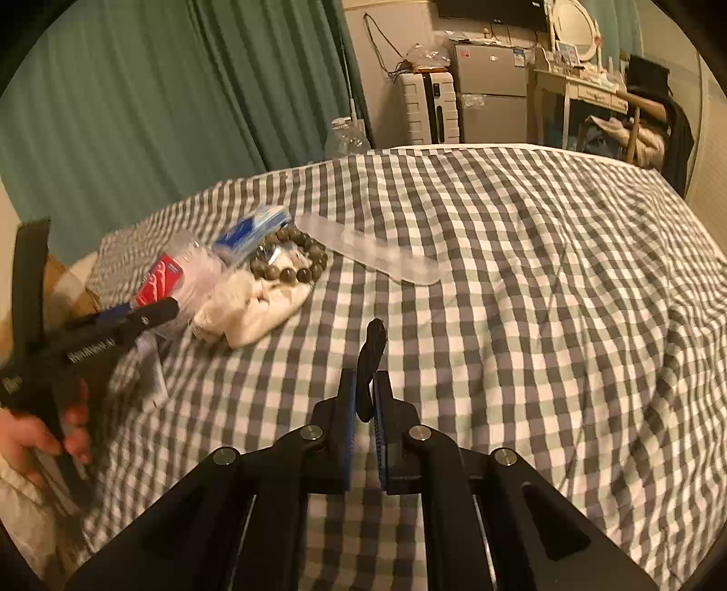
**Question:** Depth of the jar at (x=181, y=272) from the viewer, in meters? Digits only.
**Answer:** 0.193

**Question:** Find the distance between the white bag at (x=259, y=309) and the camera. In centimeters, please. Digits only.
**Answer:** 18.5

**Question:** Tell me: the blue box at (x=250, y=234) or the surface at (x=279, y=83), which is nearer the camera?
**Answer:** blue box at (x=250, y=234)

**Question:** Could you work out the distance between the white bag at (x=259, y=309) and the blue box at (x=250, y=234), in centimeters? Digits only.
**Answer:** 8.5

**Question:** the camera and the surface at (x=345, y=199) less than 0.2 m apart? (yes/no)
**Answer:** no

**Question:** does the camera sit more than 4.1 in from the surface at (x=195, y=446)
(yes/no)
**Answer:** yes

